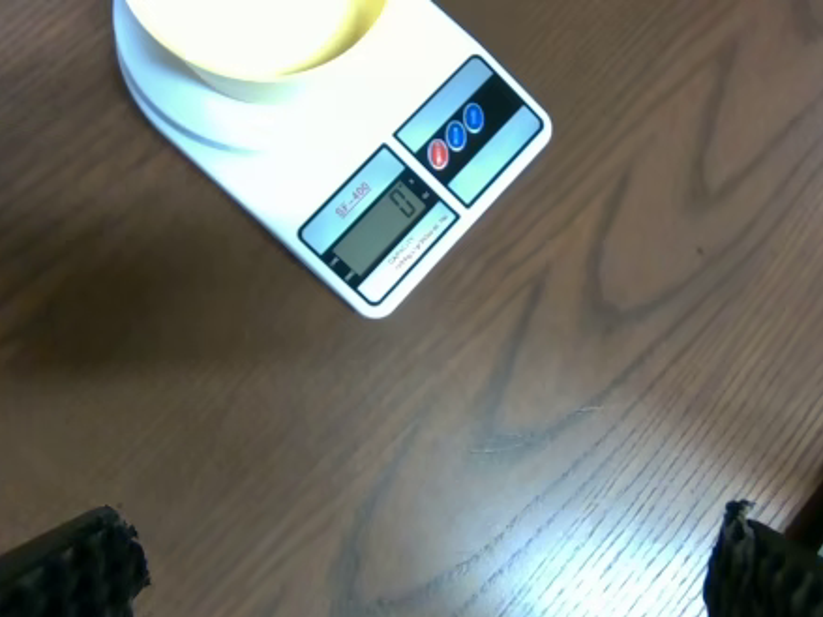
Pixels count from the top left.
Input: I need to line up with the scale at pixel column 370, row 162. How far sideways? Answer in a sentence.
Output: The left-right offset of the scale at pixel column 370, row 162 with respect to the end effector is 1.2 in left.
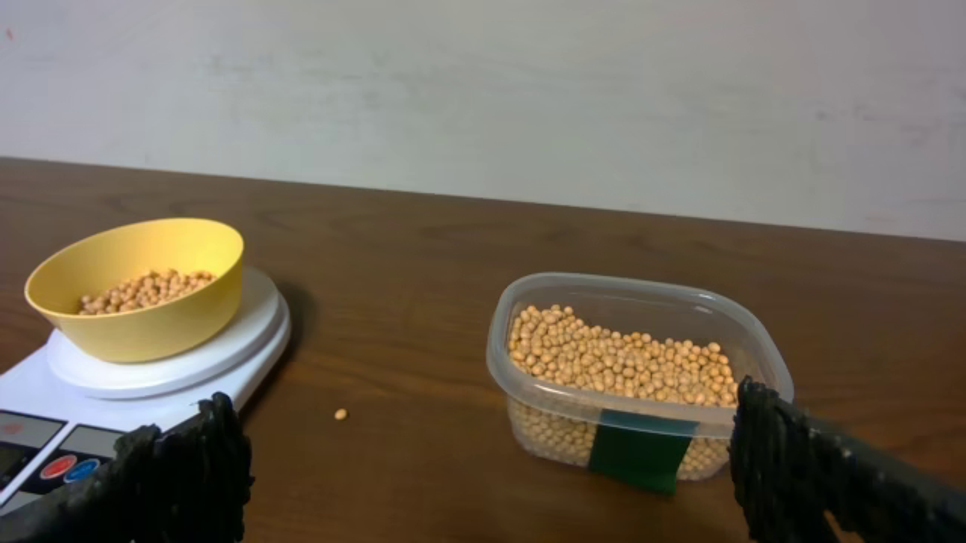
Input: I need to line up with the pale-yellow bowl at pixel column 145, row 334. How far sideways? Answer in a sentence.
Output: The left-right offset of the pale-yellow bowl at pixel column 145, row 334 with respect to the end effector is 7.5 in left.
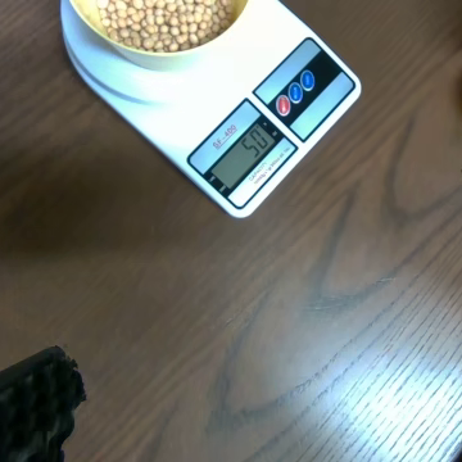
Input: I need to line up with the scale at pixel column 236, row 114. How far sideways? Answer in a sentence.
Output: The left-right offset of the scale at pixel column 236, row 114 with respect to the end effector is 1.2 in left.
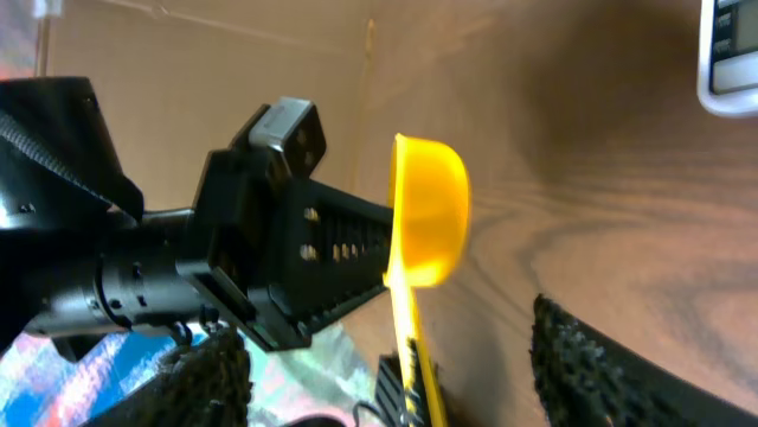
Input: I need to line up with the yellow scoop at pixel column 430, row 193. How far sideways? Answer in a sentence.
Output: The left-right offset of the yellow scoop at pixel column 430, row 193 with respect to the end effector is 0.8 in right.
